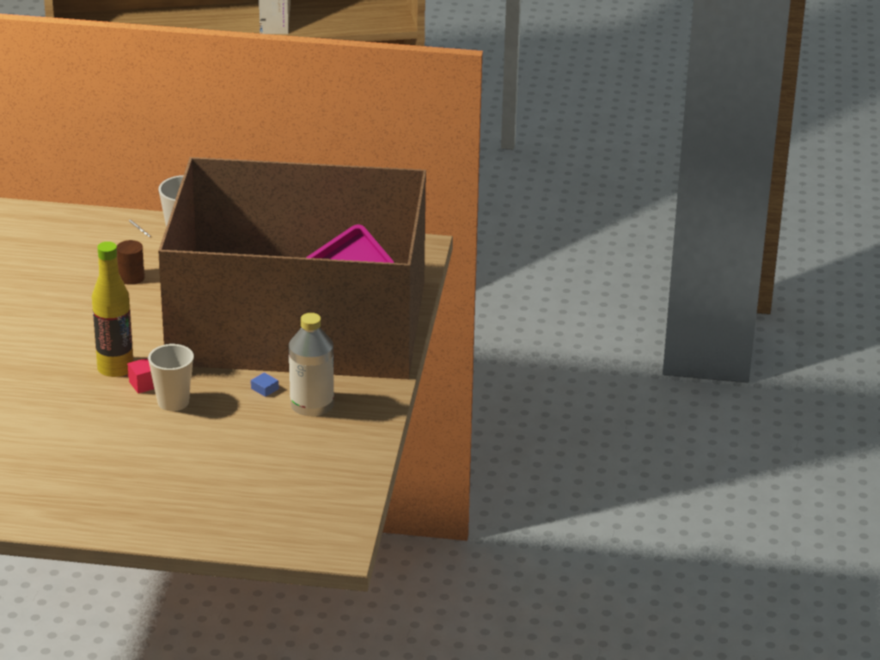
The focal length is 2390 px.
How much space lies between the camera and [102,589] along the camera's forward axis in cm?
485.5

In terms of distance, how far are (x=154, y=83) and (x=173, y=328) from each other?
0.794 meters

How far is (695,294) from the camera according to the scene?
211.76 inches

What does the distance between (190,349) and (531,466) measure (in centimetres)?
150.0

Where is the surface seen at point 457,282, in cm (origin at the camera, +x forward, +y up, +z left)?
(464.8, 9.3, -3.4)

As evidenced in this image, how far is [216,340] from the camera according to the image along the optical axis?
3.861 meters

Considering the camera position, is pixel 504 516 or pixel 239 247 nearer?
pixel 239 247

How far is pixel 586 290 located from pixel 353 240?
1868mm

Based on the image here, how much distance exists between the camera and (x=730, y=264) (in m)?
5.322

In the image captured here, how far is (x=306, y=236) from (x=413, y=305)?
298mm

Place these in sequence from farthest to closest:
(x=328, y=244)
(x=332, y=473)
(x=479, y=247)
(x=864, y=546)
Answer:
(x=479, y=247) → (x=864, y=546) → (x=328, y=244) → (x=332, y=473)

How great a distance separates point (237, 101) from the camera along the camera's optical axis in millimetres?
4490

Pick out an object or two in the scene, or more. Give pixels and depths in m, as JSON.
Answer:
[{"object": "cube", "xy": [140, 375], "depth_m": 3.813}, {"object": "cup", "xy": [172, 375], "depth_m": 3.742}]

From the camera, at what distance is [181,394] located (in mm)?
3774

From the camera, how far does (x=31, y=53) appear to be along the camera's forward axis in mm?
4492

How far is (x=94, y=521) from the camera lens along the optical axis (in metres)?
3.557

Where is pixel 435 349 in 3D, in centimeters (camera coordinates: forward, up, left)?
(474.3, -3.8, 0.9)

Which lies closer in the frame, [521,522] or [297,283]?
[297,283]
